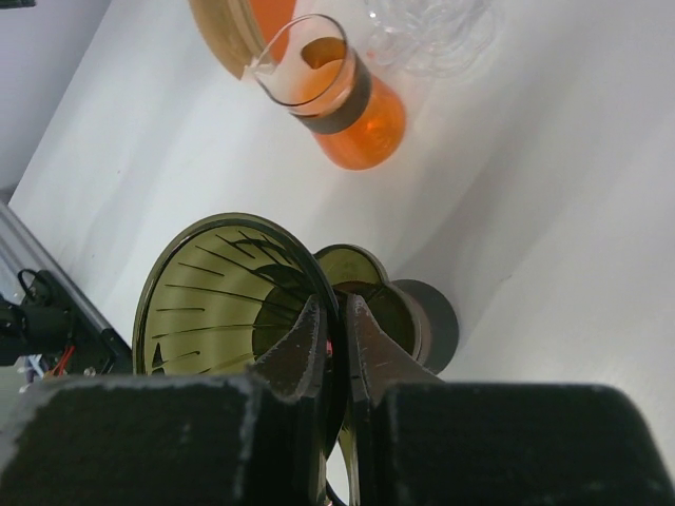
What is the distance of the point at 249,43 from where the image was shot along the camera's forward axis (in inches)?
17.58

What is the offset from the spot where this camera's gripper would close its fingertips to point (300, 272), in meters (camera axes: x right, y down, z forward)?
(-0.017, -0.010, 0.026)

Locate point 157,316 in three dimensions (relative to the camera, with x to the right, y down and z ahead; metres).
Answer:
(-0.079, 0.026, 0.176)

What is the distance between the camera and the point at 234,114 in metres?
0.487

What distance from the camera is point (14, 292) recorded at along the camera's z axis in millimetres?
614

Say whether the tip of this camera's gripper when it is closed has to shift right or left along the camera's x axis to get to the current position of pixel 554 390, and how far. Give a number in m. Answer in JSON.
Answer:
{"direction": "right", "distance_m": 0.019}

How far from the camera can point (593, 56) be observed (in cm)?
33.8

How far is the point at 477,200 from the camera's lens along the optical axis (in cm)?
36.2

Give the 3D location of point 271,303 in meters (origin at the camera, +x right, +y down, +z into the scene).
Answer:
(-0.033, 0.022, 0.196)

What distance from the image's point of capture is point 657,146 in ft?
1.023

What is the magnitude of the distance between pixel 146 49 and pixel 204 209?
0.889 feet

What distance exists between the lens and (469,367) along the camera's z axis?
0.347 metres

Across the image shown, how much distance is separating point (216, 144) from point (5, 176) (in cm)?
44.9

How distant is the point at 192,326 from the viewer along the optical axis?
18.7 centimetres

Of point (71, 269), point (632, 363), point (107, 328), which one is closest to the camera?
point (632, 363)

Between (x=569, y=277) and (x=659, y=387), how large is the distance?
96 mm

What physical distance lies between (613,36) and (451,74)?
5.11 inches

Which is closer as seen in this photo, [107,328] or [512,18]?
[512,18]

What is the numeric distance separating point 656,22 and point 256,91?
1.250 feet

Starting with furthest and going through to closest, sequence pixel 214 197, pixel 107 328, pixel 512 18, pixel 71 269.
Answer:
pixel 71 269 → pixel 107 328 → pixel 214 197 → pixel 512 18

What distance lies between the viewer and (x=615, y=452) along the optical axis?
1.20 inches

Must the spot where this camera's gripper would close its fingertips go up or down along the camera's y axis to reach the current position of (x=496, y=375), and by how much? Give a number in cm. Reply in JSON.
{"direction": "down", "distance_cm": 8.2}

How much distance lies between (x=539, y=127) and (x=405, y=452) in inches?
14.90

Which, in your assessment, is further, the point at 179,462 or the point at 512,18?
the point at 512,18

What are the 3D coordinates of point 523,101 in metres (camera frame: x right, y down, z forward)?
(0.158, -0.134, 0.356)

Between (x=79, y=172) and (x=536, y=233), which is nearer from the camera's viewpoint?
(x=536, y=233)

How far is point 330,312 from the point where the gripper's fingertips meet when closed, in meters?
0.026
